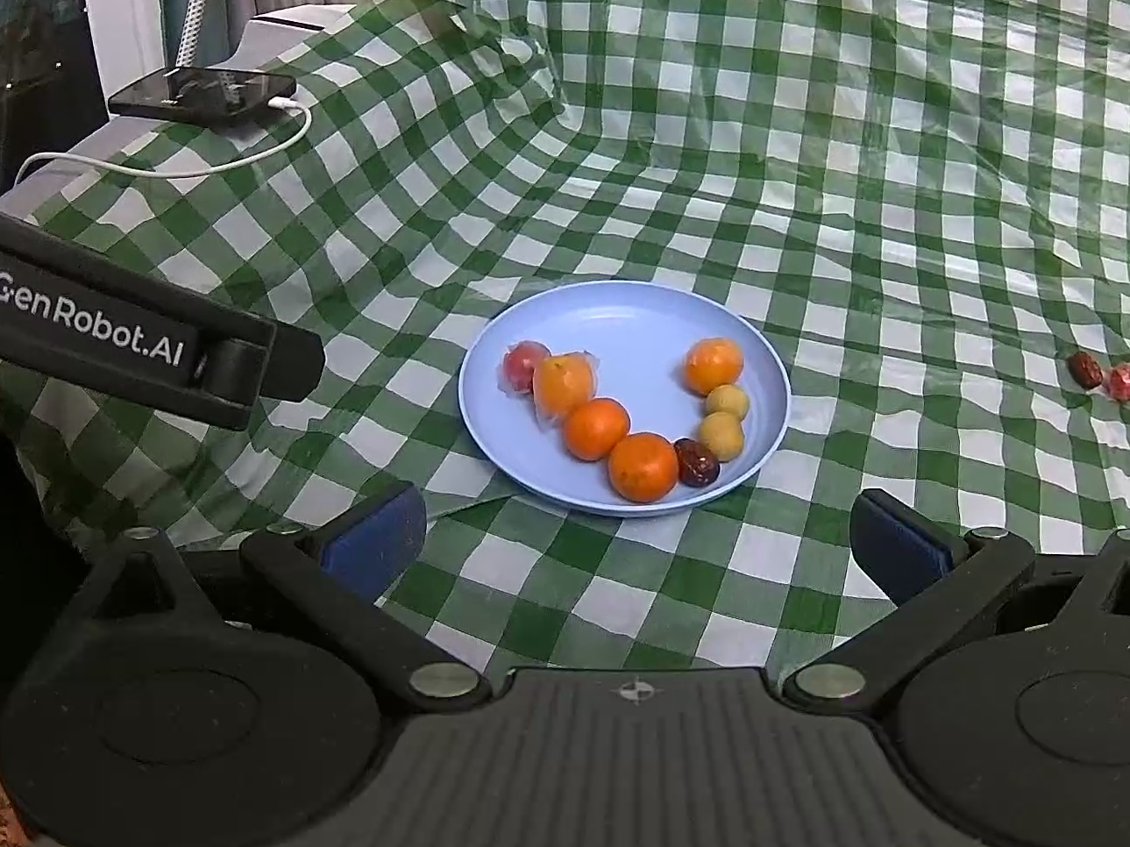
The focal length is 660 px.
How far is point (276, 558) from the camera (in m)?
0.077
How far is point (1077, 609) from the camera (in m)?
0.061
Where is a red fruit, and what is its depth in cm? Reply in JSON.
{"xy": [1124, 380], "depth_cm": 41.7}
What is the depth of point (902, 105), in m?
0.607
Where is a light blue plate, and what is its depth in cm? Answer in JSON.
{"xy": [636, 329], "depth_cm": 46.1}
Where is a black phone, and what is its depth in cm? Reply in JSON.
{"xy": [194, 95], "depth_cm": 37.8}
